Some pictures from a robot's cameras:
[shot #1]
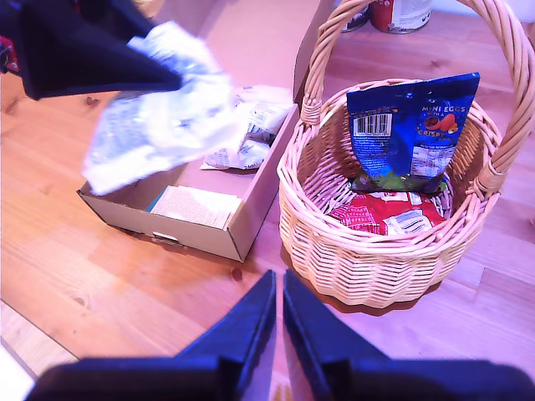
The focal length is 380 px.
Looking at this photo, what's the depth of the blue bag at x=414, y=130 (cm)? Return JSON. {"estimate_cm": 33.6}
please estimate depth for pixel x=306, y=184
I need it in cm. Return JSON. {"estimate_cm": 41.5}
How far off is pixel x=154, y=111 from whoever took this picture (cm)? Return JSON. {"estimate_cm": 22.2}
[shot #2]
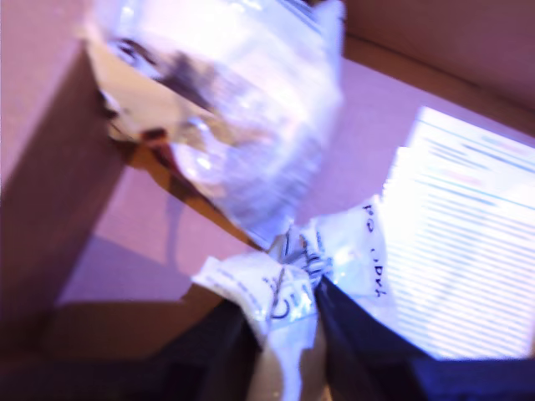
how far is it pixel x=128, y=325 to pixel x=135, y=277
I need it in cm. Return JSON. {"estimate_cm": 2.1}
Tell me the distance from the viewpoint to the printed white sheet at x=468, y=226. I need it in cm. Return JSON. {"estimate_cm": 17.1}
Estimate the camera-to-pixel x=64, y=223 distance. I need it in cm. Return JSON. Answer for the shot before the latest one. {"estimate_cm": 49.4}
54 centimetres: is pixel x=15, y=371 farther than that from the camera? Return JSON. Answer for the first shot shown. {"estimate": false}
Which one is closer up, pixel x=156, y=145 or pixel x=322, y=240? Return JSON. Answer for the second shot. {"estimate": "pixel x=322, y=240"}
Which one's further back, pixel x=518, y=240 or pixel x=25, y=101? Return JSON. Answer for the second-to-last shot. {"estimate": "pixel x=25, y=101"}
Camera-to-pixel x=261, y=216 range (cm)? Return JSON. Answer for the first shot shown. {"estimate_cm": 42.1}
